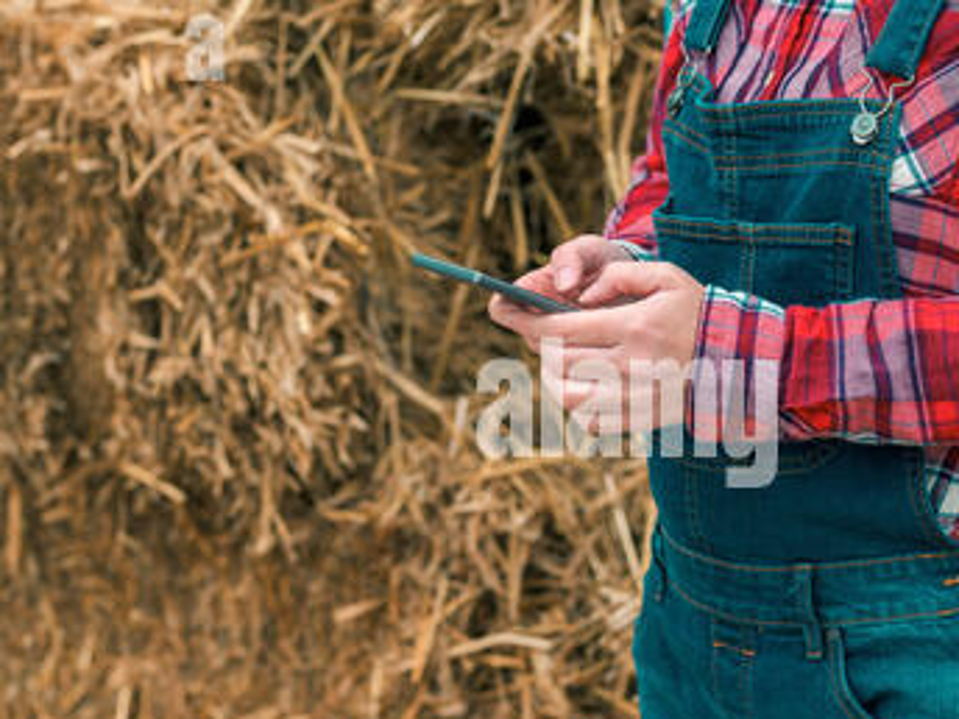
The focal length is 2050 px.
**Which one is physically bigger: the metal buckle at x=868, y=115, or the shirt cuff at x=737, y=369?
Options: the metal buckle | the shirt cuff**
the shirt cuff

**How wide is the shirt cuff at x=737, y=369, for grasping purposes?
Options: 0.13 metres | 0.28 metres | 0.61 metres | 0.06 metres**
0.06 metres

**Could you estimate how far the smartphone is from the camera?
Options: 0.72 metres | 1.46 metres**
1.46 metres

